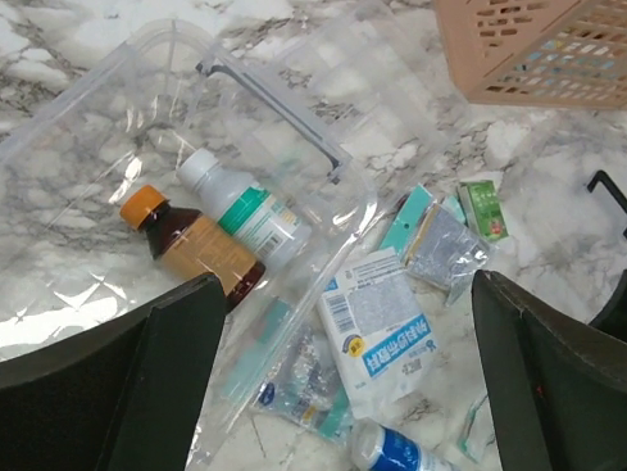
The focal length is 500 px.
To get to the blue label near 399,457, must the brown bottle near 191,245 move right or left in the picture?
right
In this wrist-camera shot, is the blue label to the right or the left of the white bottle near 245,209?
right
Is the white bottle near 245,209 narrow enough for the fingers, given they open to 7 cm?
Yep
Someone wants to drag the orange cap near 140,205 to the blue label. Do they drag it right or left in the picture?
right
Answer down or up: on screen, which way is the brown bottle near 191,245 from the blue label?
up
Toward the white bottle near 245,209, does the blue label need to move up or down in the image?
up
